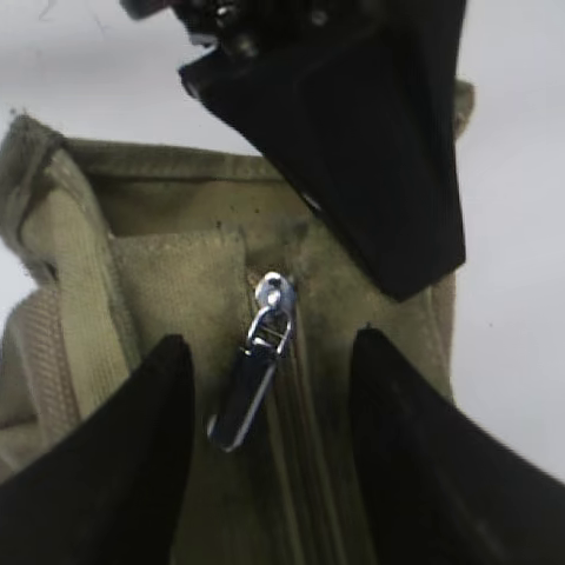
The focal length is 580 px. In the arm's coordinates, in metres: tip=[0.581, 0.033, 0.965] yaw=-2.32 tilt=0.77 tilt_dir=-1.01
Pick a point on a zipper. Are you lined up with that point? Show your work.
Zipper: at (294, 493)
Going straight down, the gripper lands at: (274, 382)
Gap right in the picture ≈ 0.007 m
Gap up in the picture ≈ -0.022 m
Picture right, in the arm's axes = (cos(yaw), sin(yaw)) = (cos(-2.32), sin(-2.32)) = (-0.681, -0.732)
Picture up, in the arm's axes = (-sin(yaw), cos(yaw)) = (0.732, -0.681)
Move = gap right × picture right + gap up × picture up = 0.007 × (-0.681, -0.732) + (-0.022) × (0.732, -0.681) = (-0.021, 0.010) m
New position = tip + move = (0.581, 0.033) + (-0.021, 0.010) = (0.560, 0.043) m
Distance to move = √((-0.021)² + 0.010²) = 0.023 m
Lined up (within 0.02 m)? 0.023 ≥ 0.02, so no
